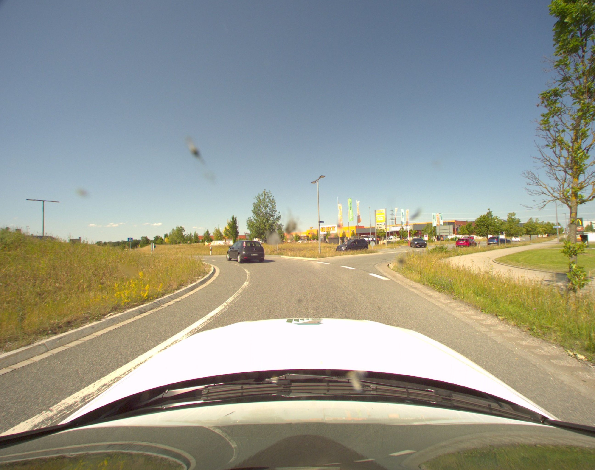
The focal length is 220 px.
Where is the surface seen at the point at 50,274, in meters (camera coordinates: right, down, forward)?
(-6.75, 1.07, 5.98)

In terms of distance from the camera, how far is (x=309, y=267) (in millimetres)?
11297

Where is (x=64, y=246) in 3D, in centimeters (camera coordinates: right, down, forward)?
(-999, 52, 940)

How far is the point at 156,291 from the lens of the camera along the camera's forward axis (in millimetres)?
5570

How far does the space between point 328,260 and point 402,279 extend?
7833 millimetres

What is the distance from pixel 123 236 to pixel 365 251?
4844 centimetres

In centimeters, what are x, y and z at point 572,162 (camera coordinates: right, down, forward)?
(500, -129, 411)

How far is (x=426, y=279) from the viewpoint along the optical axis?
7.32 metres

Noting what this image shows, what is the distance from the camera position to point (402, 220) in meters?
61.1

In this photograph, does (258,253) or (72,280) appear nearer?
(72,280)

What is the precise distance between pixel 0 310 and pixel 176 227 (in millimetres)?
60426

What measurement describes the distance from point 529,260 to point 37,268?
20689mm

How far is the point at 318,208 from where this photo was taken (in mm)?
20360

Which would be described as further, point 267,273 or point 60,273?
point 267,273

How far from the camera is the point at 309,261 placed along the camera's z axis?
48.7 feet

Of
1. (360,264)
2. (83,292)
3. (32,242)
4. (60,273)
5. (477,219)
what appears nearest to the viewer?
(83,292)

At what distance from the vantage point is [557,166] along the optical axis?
4278 mm

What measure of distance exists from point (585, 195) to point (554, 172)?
0.59 meters

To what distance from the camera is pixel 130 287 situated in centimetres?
581

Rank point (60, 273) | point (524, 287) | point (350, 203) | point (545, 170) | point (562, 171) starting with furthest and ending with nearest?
point (350, 203), point (60, 273), point (524, 287), point (545, 170), point (562, 171)

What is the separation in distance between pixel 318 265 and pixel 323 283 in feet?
16.6

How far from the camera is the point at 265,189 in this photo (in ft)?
139

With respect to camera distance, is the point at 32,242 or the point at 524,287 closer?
the point at 524,287
